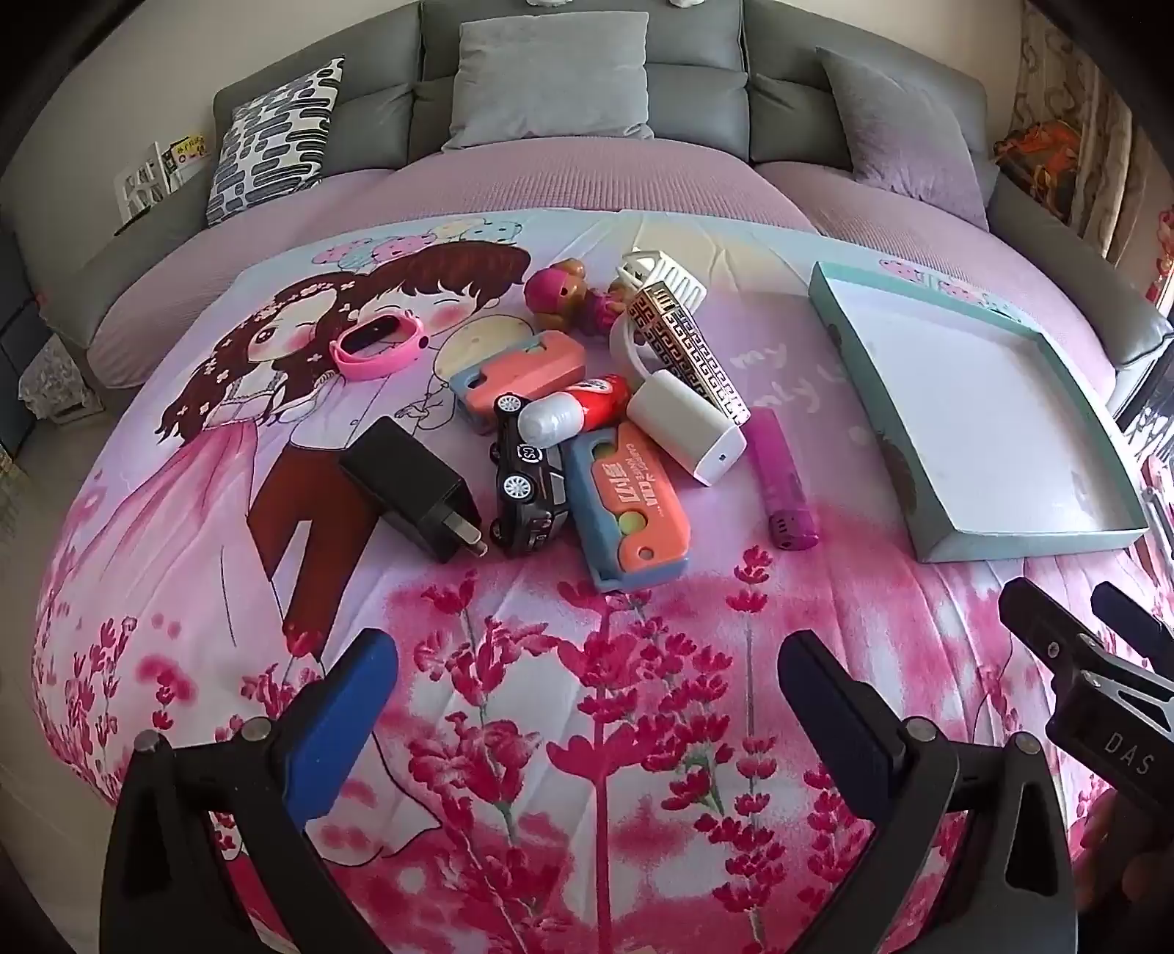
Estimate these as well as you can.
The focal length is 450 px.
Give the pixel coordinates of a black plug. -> (x=412, y=485)
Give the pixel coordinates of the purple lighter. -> (x=786, y=478)
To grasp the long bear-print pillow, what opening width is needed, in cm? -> not in the image
